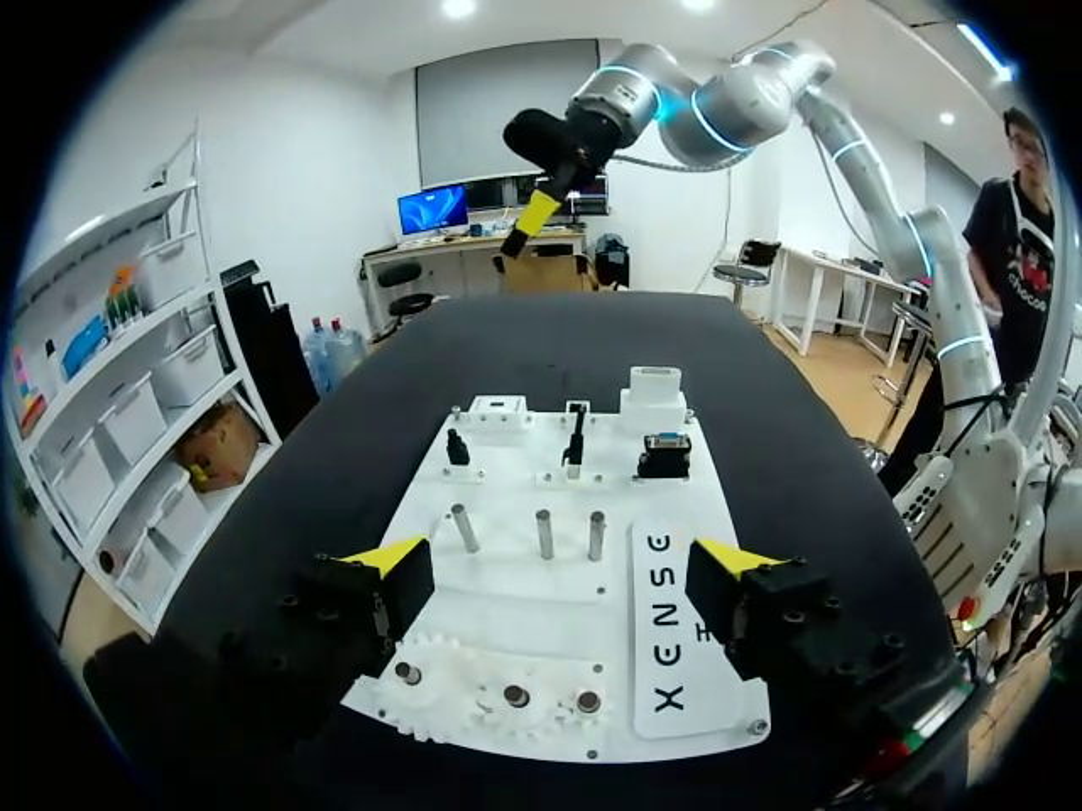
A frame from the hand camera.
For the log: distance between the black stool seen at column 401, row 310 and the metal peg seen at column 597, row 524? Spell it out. Two hundred nine centimetres
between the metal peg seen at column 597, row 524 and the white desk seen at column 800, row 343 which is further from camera The white desk
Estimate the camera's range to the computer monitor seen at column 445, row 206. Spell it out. Two hundred fifty-one centimetres
